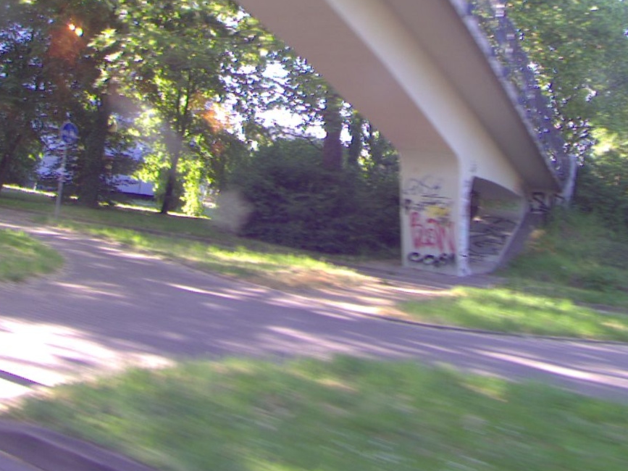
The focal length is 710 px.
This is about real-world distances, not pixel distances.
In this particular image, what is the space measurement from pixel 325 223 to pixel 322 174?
55.3 inches

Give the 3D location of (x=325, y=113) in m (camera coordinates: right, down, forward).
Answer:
(0.38, -3.77, 22.81)

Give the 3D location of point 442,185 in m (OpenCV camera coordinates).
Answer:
(3.27, -1.21, 18.21)

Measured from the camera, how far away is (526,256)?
23.3 meters

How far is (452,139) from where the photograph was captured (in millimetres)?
16735

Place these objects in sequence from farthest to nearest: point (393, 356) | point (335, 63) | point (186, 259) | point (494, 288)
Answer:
1. point (494, 288)
2. point (186, 259)
3. point (335, 63)
4. point (393, 356)

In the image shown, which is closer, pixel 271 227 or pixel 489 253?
pixel 271 227

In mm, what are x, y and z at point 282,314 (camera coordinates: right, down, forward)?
(-431, 1062, 10021)

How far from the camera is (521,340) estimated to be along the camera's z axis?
1030cm

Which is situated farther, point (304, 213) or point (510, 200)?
point (510, 200)

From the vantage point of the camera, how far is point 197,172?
127 ft

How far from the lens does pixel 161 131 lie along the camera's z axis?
1379 inches

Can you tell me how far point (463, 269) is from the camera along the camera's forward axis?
19.3 m

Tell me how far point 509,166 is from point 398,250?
4457mm

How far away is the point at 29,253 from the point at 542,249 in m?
16.4

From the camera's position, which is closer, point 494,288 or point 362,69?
point 362,69

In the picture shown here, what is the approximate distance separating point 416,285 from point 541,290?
341 centimetres

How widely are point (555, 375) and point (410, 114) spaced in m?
7.74

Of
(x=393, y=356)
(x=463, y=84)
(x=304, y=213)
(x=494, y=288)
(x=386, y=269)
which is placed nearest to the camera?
(x=393, y=356)

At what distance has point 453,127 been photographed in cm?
1674

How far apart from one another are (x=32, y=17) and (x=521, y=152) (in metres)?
20.1

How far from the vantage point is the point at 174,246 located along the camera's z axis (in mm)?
17953

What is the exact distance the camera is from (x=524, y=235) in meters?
25.5
